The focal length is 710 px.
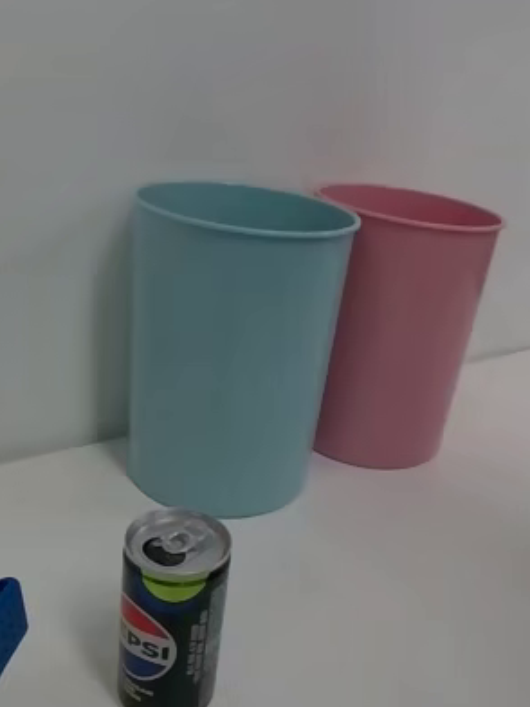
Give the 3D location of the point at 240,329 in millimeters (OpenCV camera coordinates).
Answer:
(-16, -16, 482)

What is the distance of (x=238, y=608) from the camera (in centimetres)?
44.9

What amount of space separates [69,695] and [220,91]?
439 mm

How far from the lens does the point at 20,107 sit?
49.1cm

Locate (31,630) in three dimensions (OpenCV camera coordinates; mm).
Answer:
(-138, 164, 414)

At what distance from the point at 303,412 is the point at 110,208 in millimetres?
214

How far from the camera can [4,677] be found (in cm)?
38.0

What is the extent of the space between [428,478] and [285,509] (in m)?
0.148

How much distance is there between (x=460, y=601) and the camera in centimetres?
47.1

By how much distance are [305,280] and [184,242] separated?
3.27 inches

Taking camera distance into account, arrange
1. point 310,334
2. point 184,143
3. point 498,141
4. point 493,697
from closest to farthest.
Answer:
point 493,697, point 310,334, point 184,143, point 498,141

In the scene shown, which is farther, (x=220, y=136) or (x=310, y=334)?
(x=220, y=136)

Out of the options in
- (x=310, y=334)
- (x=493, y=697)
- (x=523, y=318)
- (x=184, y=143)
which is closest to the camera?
(x=493, y=697)

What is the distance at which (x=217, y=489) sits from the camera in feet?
1.737

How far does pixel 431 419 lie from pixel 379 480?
0.243ft

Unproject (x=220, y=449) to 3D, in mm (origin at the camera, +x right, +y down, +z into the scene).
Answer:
(-32, 71, 517)

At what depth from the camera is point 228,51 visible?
559 mm

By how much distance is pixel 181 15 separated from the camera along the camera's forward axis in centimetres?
52.9

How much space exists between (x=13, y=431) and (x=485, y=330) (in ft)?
1.934

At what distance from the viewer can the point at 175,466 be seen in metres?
0.530

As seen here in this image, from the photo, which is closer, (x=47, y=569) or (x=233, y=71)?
(x=47, y=569)

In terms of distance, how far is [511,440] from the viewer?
716mm
